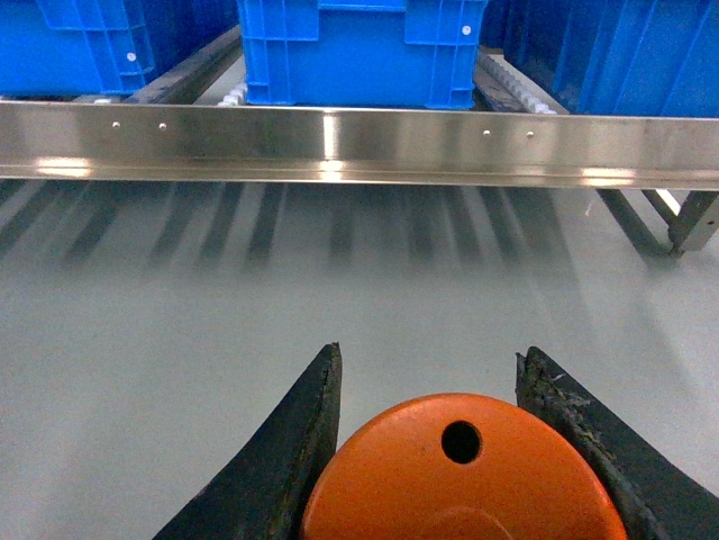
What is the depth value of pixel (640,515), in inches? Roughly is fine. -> Around 2in.
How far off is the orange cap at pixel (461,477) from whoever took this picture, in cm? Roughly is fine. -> Around 6cm.
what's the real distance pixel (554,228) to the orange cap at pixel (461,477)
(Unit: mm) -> Around 1121mm.
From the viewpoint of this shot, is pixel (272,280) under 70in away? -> Yep.
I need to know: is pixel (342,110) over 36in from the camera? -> Nope.
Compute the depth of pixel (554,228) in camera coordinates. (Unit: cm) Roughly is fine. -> Around 108cm.
